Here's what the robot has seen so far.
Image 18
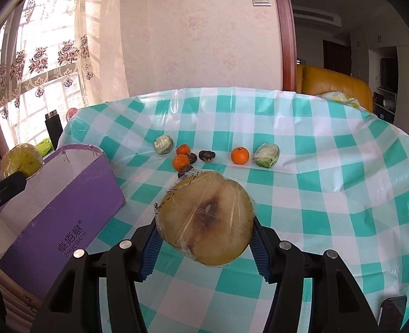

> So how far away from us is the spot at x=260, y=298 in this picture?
148 mm.
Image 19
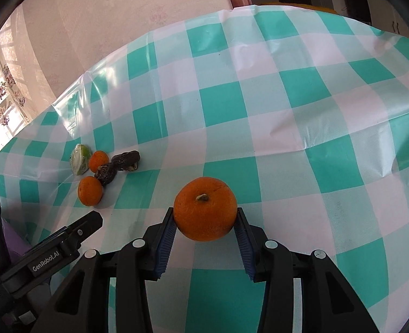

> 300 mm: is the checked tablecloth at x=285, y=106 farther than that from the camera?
No.
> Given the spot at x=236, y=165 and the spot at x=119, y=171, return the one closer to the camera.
The spot at x=236, y=165.
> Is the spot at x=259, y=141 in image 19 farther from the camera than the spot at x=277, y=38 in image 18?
No.
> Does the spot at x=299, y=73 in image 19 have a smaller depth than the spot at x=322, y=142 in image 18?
Yes.
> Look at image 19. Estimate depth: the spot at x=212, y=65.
207 mm.
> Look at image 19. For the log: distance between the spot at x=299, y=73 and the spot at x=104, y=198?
312 mm.
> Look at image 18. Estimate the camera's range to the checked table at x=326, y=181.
294 mm.
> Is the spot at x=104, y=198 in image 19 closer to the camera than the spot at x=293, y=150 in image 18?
Yes.
